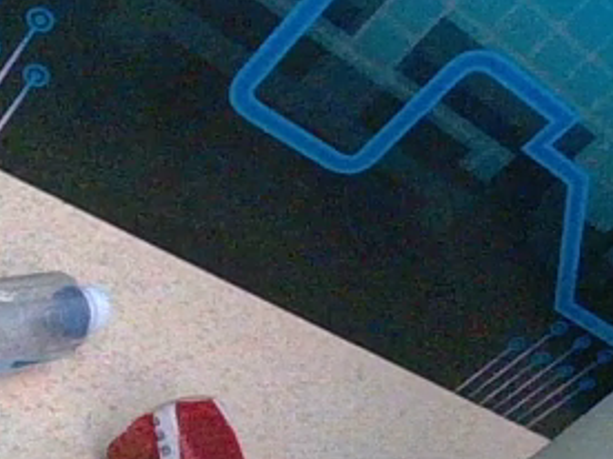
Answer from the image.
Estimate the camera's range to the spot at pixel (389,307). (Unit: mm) Approx. 779 millimeters.
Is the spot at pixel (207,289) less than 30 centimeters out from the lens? No.
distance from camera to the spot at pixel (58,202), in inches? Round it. Approx. 26 inches.
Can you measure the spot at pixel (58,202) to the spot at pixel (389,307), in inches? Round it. Approx. 12 inches.
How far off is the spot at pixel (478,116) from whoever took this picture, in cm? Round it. Approx. 65 centimeters.
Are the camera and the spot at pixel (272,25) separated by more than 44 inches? No.
